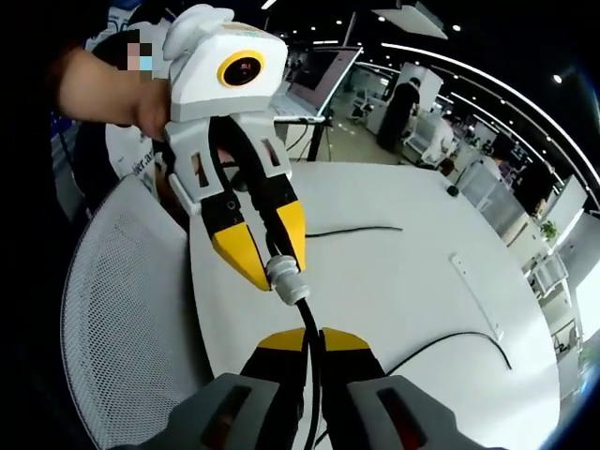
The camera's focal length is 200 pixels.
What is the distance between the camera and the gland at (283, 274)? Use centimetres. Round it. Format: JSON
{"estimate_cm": 12}
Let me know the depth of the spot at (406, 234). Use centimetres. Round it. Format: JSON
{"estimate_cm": 45}
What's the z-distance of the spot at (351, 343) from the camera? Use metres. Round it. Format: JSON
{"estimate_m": 0.08}
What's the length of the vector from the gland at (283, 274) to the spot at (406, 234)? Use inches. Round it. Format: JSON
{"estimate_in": 17}
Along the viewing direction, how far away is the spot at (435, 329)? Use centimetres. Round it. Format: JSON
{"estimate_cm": 29}
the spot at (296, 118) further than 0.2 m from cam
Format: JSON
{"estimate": true}
